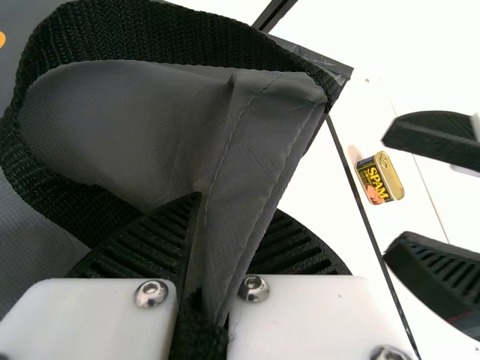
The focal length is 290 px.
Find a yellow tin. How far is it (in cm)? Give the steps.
Pixel: (381, 178)
Opposite edges: (369, 156), (389, 201)
Size in the image = √((389 - 369)² + (201 - 156)²) = 49 px
Physical size ≈ 9.3 cm
Distance from the camera = focal length · physical size / size in the image = 290 · 9.3 / 49 = 55.0 cm
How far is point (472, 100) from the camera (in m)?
0.649
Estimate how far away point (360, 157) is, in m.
0.611
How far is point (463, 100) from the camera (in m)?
0.661
